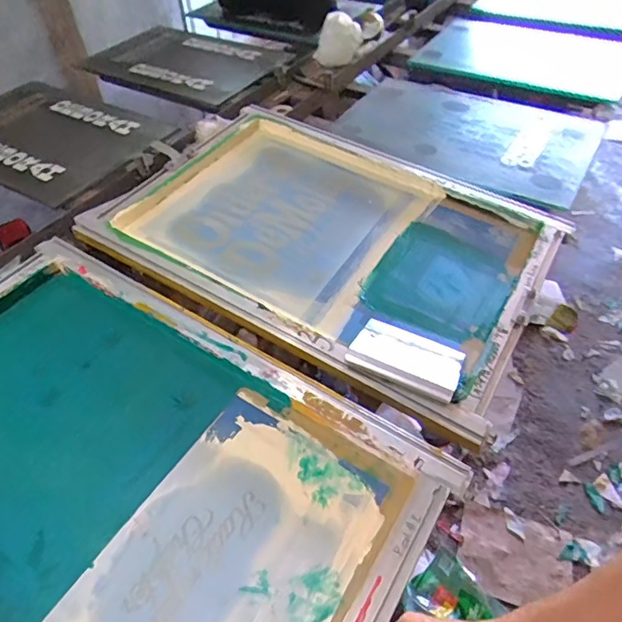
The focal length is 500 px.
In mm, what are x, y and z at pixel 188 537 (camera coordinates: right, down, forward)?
(-140, 260, 574)

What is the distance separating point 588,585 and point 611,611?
0.079ft

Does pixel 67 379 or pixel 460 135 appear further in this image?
pixel 460 135

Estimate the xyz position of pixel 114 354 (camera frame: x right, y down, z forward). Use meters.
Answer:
(-0.290, 0.064, 0.739)

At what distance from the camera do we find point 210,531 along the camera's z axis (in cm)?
58.0

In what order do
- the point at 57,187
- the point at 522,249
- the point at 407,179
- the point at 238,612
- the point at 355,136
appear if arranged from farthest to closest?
the point at 355,136 > the point at 57,187 > the point at 407,179 > the point at 522,249 > the point at 238,612

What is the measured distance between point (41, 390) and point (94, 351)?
0.089m

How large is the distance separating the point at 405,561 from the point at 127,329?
49.6 centimetres

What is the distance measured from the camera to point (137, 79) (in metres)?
1.600

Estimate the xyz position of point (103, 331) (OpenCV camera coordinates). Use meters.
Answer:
(-0.316, 0.031, 0.761)

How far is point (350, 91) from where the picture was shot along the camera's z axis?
1553mm

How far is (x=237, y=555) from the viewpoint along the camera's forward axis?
565mm

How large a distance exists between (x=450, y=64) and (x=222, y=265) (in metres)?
1.136

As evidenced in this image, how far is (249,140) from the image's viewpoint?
43.97 inches

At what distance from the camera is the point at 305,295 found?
86.5cm

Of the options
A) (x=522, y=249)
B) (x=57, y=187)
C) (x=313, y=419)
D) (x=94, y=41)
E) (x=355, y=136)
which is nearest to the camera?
(x=313, y=419)

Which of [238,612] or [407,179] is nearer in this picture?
[238,612]

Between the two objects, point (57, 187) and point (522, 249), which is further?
point (57, 187)

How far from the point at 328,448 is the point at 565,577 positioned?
1.167 metres

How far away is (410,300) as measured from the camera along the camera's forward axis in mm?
854

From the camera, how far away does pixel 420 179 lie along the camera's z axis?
1037mm

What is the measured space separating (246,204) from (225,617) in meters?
0.715

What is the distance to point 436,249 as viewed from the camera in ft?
3.013
